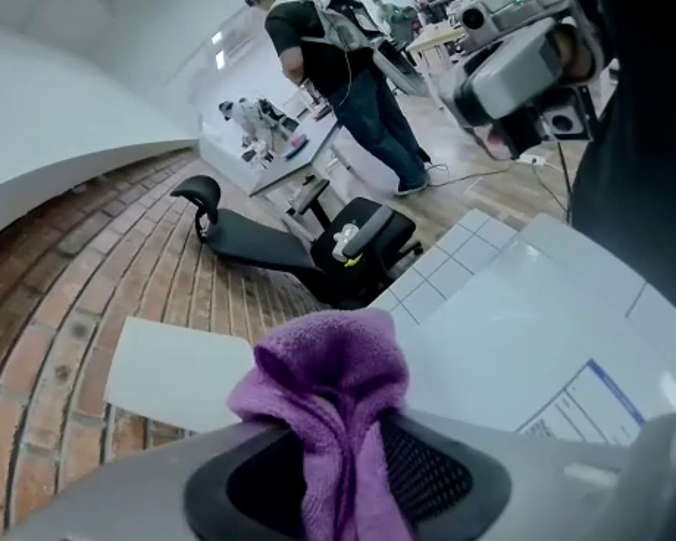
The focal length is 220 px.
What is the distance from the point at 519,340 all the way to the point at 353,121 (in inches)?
67.05

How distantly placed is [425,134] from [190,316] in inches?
99.10

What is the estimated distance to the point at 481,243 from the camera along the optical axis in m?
0.384

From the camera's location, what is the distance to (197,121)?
1892 mm

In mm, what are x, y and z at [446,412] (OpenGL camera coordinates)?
(55, -71, -92)

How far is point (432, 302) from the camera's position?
0.387 meters

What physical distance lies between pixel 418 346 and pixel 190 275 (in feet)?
2.246

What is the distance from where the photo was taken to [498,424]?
0.245 feet

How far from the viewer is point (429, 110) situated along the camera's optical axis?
2266mm

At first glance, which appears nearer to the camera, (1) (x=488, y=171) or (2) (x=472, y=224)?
(2) (x=472, y=224)

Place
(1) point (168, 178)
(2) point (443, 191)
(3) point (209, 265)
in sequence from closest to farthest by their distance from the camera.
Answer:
(3) point (209, 265) → (1) point (168, 178) → (2) point (443, 191)

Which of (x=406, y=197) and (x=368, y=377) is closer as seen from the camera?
(x=368, y=377)

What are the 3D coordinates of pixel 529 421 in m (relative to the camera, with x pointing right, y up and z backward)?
(0.087, -0.065, -0.067)

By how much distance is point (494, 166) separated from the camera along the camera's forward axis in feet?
4.544

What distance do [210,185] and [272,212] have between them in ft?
4.150

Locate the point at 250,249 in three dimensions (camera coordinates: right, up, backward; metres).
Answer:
(-0.307, 0.079, -0.759)

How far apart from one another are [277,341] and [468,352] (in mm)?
96

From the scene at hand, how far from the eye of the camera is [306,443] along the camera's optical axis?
0.077 m

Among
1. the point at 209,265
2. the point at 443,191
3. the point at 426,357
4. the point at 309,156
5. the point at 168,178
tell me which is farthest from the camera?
the point at 443,191

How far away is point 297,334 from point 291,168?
1.545 metres

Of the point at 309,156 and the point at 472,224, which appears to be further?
the point at 309,156

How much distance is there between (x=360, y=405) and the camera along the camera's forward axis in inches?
3.54

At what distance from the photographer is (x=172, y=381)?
201 mm
